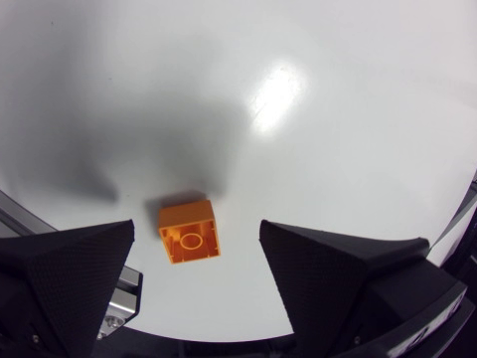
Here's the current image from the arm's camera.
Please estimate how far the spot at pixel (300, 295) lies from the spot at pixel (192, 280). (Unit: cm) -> 10.6 cm
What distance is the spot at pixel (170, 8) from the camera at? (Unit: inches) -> 3.7 in
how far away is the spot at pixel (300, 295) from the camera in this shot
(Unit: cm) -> 8.1 cm
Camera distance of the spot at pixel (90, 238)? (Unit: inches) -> 2.6 in
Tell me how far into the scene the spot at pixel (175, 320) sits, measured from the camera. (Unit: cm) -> 18.0 cm
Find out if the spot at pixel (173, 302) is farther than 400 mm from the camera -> no
